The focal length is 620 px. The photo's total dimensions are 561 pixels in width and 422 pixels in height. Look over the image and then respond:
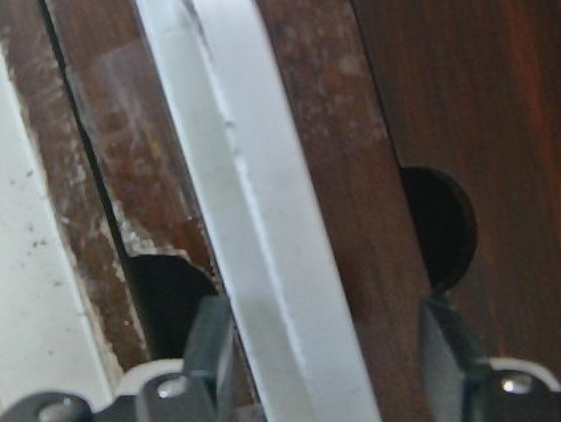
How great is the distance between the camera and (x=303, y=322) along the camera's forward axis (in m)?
0.14

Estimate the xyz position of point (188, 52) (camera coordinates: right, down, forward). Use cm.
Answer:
(-2.3, -4.0, 15.3)

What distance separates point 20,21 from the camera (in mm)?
152

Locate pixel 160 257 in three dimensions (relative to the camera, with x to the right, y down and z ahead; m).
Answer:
(-0.032, 0.012, 0.165)

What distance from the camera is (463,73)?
0.18m

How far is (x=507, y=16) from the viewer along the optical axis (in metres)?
0.18

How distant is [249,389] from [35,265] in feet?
0.21

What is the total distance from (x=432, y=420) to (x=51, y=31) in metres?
0.15

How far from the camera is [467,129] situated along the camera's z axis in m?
0.18

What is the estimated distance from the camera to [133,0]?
157 mm

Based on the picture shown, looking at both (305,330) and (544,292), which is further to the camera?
(544,292)

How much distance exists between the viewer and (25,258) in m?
0.16

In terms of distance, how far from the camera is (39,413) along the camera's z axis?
0.335 ft

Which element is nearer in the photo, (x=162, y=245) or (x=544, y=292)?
(x=162, y=245)

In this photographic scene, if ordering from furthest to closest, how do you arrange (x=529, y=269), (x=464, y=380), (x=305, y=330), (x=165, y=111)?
1. (x=529, y=269)
2. (x=165, y=111)
3. (x=305, y=330)
4. (x=464, y=380)

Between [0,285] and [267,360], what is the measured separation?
72mm

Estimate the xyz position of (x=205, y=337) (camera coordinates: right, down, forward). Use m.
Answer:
(-0.015, 0.026, 0.130)

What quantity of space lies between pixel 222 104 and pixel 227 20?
0.059ft

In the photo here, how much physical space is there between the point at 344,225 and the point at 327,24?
5.7 centimetres

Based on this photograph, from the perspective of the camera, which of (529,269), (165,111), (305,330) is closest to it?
(305,330)

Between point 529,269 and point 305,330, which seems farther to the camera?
point 529,269

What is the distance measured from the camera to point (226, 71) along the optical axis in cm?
13.0
